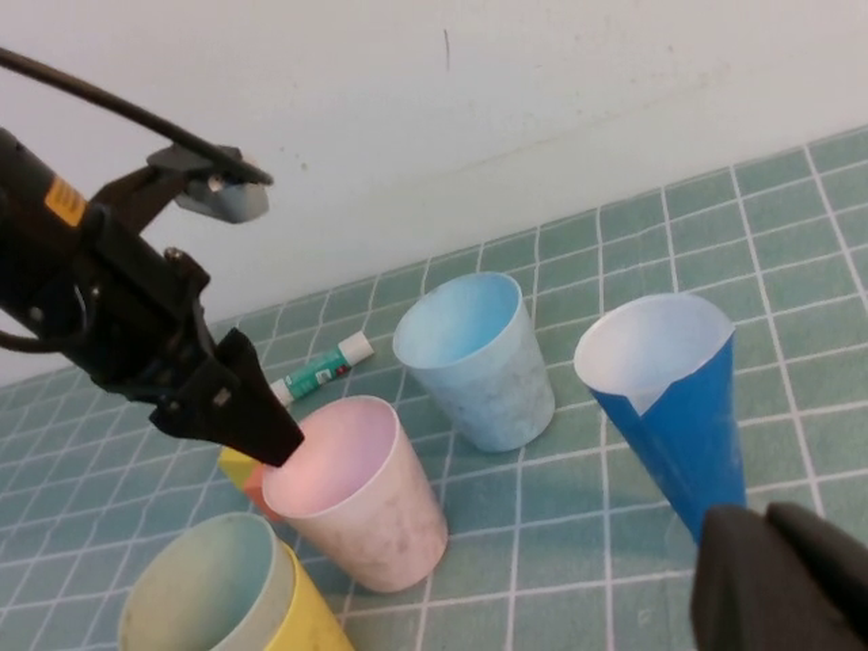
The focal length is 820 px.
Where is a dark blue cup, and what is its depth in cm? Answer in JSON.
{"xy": [673, 406], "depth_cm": 30.0}
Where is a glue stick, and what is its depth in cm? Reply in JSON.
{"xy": [319, 370], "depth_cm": 63.4}
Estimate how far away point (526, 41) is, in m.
0.569
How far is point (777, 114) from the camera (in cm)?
58.2
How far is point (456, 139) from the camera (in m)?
0.628
